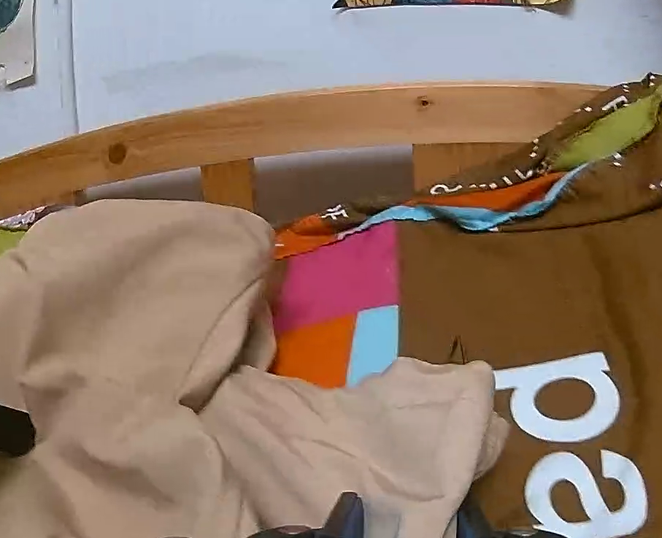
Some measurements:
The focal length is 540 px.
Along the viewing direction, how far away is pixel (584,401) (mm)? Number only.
233
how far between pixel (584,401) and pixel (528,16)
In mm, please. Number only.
409
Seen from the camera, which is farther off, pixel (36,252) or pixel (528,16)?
pixel (528,16)
